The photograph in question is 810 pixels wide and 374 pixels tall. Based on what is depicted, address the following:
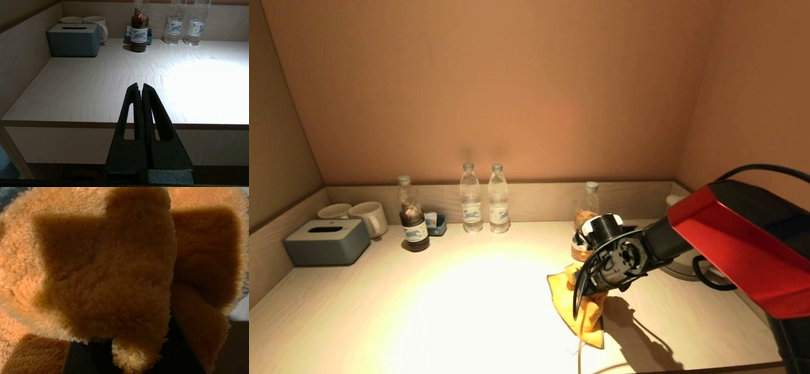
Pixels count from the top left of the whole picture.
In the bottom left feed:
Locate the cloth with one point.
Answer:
[99,266]

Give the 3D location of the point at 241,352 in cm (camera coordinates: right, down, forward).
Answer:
(6.6, 4.1, 15.8)

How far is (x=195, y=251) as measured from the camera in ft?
0.398

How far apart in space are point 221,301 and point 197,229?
3.6 cm

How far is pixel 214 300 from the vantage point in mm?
128

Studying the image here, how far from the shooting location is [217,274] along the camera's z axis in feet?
0.409

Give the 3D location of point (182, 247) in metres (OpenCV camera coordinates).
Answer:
(0.025, -0.015, 0.120)

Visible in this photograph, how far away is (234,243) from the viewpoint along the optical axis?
124mm

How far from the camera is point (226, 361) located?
15.9 centimetres

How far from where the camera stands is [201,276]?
124 mm

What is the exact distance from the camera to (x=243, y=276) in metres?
0.128

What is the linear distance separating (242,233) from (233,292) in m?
0.027

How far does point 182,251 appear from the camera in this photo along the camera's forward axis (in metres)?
0.121

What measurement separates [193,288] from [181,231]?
0.027 m
